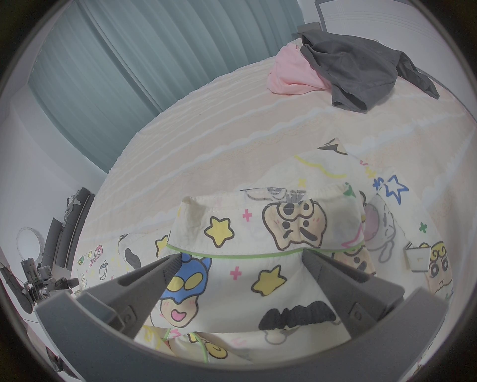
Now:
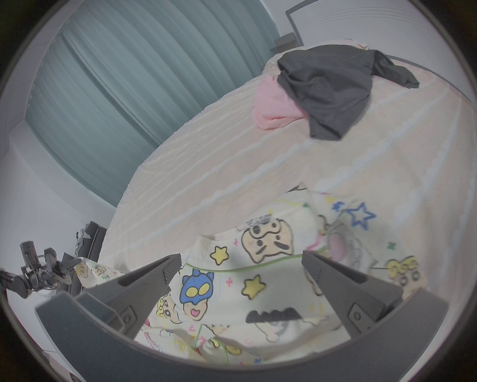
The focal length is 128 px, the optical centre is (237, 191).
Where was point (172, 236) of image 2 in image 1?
[158, 195]
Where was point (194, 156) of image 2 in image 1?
[196, 117]
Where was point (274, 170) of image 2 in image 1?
[290, 128]
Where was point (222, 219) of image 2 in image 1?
[220, 175]
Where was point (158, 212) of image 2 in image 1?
[148, 172]
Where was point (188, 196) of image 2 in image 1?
[183, 154]
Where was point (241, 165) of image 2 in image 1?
[250, 123]
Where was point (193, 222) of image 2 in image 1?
[184, 179]
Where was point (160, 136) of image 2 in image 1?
[163, 104]
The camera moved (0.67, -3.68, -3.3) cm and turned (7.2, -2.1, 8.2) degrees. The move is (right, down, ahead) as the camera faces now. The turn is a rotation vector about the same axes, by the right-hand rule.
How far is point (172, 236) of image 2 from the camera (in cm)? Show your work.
Same point in image 1: (158, 195)
Lens distortion: too large to triangulate
Estimated depth ≈ 21.6 cm
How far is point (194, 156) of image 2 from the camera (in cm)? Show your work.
Same point in image 1: (196, 117)
Lens distortion: too large to triangulate
Estimated depth ≈ 37.7 cm
